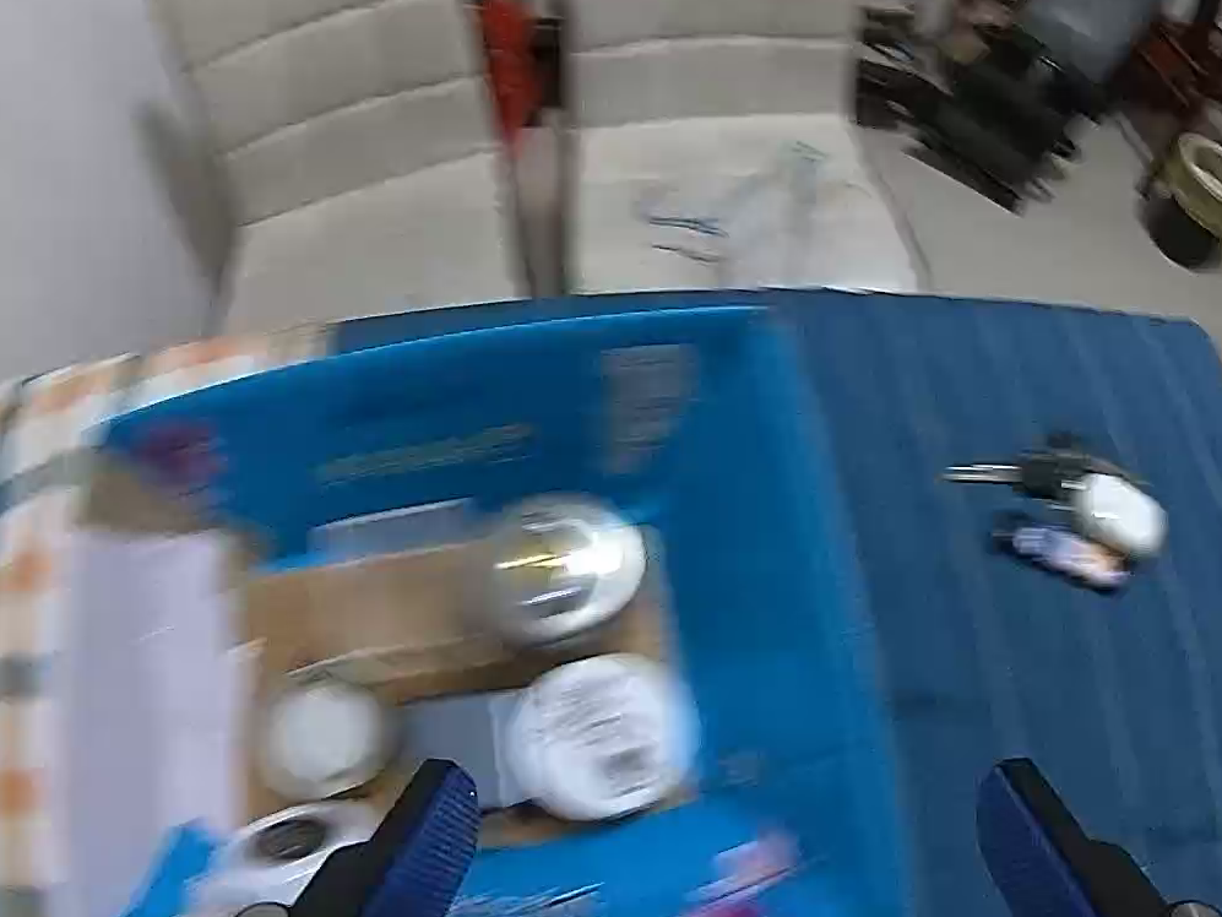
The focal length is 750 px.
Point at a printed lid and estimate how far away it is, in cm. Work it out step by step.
Position in the image: (603, 733)
Endpoints: (573, 662), (622, 818)
Span in pixels = √((622 − 573)² + (818 − 662)²) = 164 px
Real span ≈ 6.7 cm
Distance from the camera = focal length × real span / span in pixels = 750 × 6.7 / 164 = 30.6 cm
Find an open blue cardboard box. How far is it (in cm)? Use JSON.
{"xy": [793, 611], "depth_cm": 27.3}
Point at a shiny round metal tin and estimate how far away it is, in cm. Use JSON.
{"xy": [566, 568], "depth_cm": 30.2}
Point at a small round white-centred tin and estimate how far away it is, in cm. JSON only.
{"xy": [324, 739], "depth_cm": 30.0}
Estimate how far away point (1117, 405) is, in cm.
42.8
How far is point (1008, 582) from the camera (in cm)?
38.0
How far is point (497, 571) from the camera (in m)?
0.300
